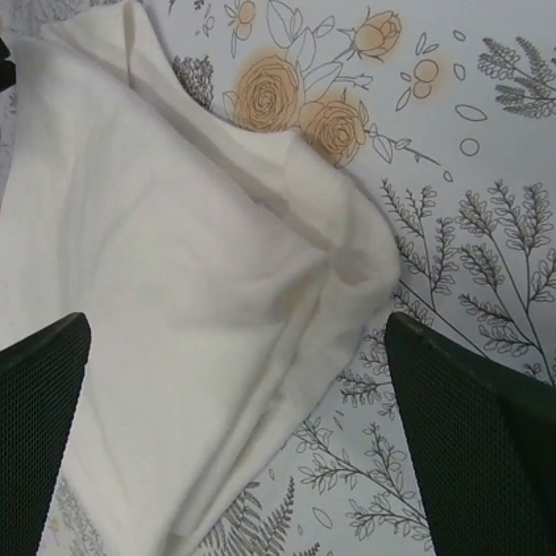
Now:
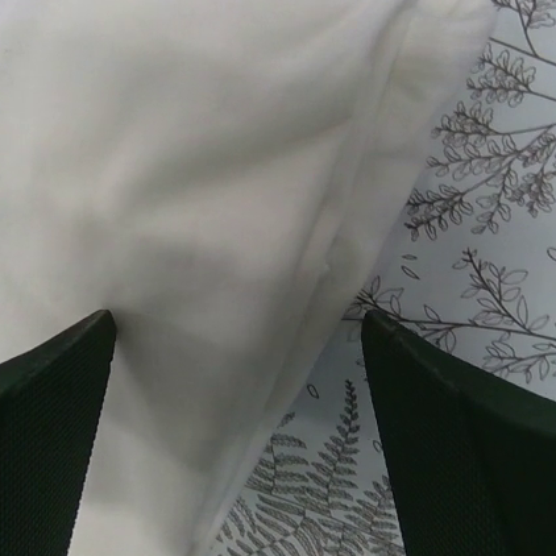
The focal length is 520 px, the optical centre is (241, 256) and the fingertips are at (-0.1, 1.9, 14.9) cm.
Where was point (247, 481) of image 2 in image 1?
[225, 512]
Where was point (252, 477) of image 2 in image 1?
[228, 511]
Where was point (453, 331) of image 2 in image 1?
[356, 474]
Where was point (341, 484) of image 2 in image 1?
[276, 544]
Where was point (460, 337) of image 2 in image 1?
[359, 480]
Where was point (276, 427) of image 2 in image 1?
[246, 484]
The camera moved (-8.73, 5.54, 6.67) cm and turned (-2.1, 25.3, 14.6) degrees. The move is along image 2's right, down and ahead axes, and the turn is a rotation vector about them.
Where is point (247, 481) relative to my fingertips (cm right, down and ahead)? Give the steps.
In image 1: (225, 512)
Lens distortion: small
With the camera's turn undone = (225, 512) rotated by (2.1, -25.3, -14.6) degrees = (53, 536)
Parallax in x = 53 − 247 = -194 px
Pixels from centre = 53 − 241 = -188 px
Depth = (focal length × move right − pixels from centre × move ahead) ÷ parallax = (520 × (-8.73) − (-188) × 6.67) ÷ (-194) = (-4539.6 − (-1253.96)) ÷ (-194) = -3285.64 ÷ (-194) = 16.9 cm
Right of the camera = (x − centre x) × depth ÷ focal length = (247 − 241) × 16.9 ÷ 520 = 0.2 cm
Down from the camera = (y − centre y) × depth ÷ focal length = (481 − 256) × 16.9 ÷ 520 = 7.3 cm
Offset = (right, down, depth) − fingertips = (0.2, 7.3, 16.9) − (-0.1, 1.9, 14.9) = (0.3, 5.4, 2.0) cm
Between the fingers? no
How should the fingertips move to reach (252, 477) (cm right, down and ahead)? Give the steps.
In image 1: (228, 511)
Lens distortion: small
With the camera's turn undone = (228, 511) rotated by (2.1, -25.3, -14.6) degrees = (56, 534)
Parallax in x = 56 − 252 = -196 px
Pixels from centre = 56 − 241 = -185 px
Depth = (focal length × move right − pixels from centre × move ahead) ÷ parallax = (520 × (-8.73) − (-185) × 6.67) ÷ (-196) = (-4539.6 − (-1233.95)) ÷ (-196) = -3305.65 ÷ (-196) = 16.9 cm
Right of the camera = (x − centre x) × depth ÷ focal length = (252 − 241) × 16.9 ÷ 520 = 0.4 cm
Down from the camera = (y − centre y) × depth ÷ focal length = (477 − 256) × 16.9 ÷ 520 = 7.2 cm
Offset = (right, down, depth) − fingertips = (0.4, 7.2, 16.9) − (-0.1, 1.9, 14.9) = (0.5, 5.3, 2.0) cm
Between the fingers? no
